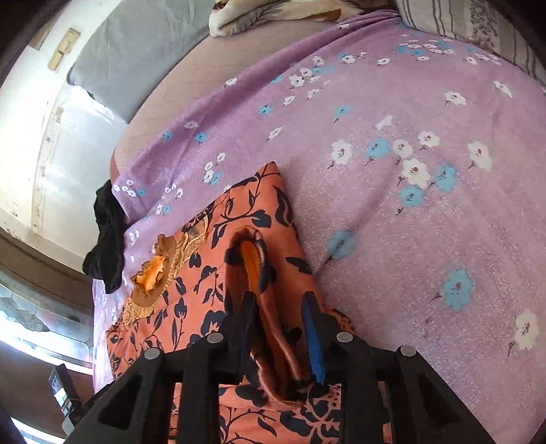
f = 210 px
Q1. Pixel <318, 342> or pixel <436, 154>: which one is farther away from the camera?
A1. It's pixel <436, 154>.

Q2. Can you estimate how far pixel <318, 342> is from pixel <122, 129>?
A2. Approximately 85.7cm.

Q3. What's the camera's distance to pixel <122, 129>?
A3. It's about 57.6cm away.

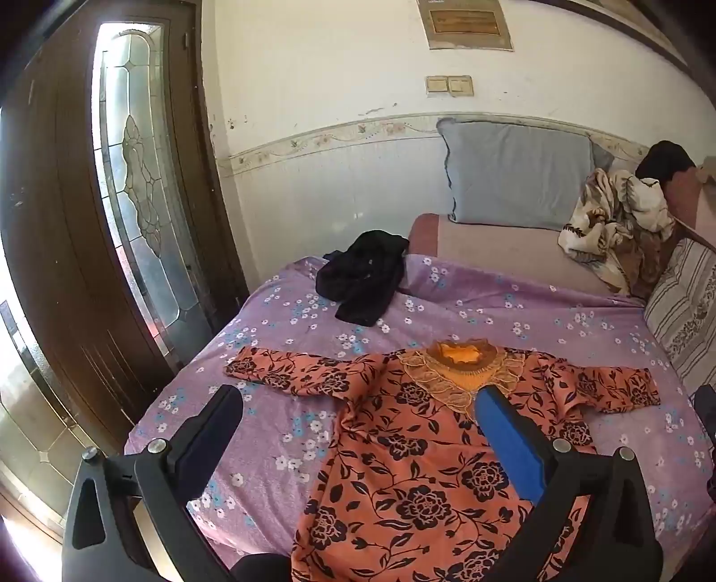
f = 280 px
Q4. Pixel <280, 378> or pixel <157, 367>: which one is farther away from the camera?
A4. It's pixel <157, 367>.

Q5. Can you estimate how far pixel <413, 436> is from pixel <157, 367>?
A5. Approximately 95.6cm.

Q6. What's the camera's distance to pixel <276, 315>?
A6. It's about 83.0cm away.

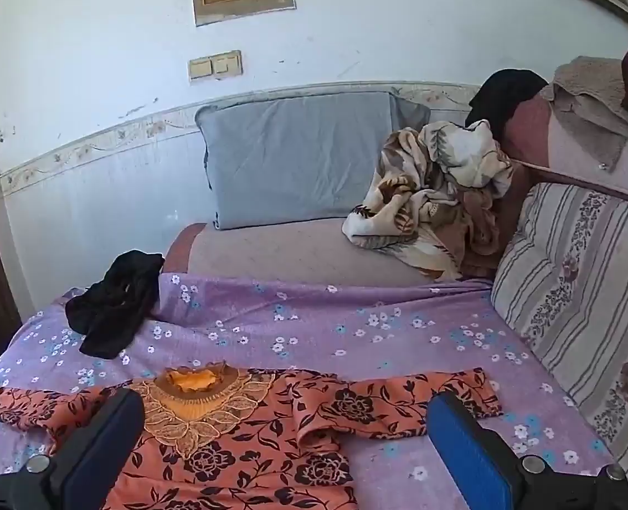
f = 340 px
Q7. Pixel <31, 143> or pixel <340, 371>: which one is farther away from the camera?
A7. It's pixel <31, 143>.

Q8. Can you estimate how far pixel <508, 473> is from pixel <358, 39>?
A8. Approximately 115.7cm.

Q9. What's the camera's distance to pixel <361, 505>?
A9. It's about 32.2cm away.

